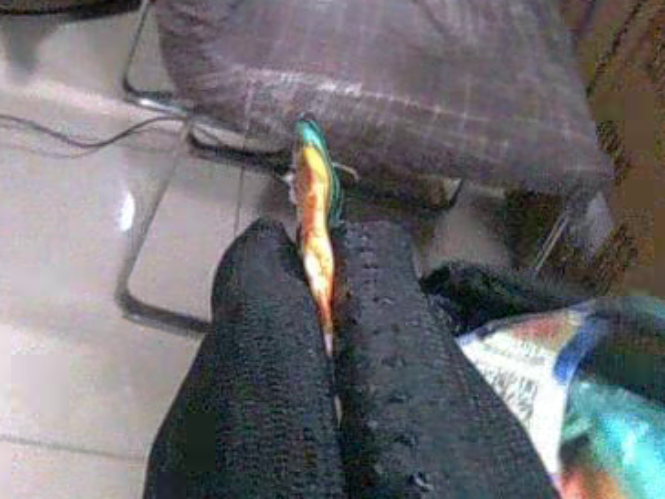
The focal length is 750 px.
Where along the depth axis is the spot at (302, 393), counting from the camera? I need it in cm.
6
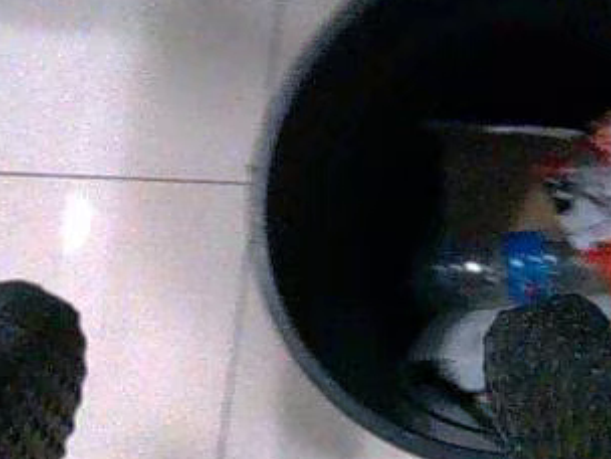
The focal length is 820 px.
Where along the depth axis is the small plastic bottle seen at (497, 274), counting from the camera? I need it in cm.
56
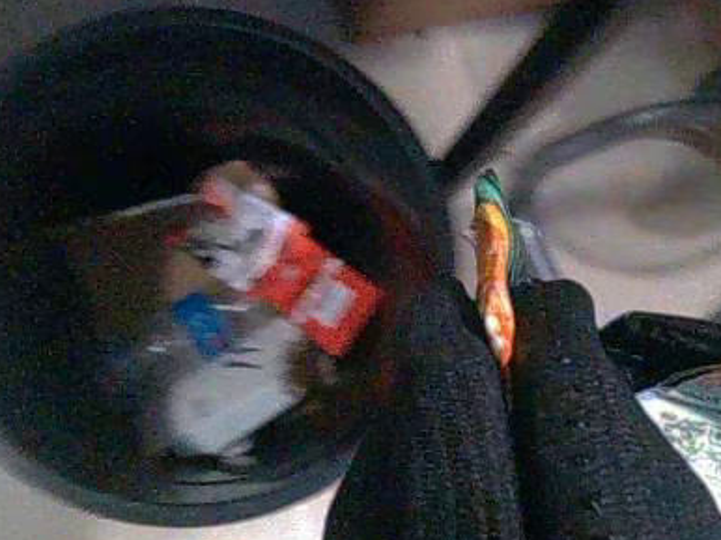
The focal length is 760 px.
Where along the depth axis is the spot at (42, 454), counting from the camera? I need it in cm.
36
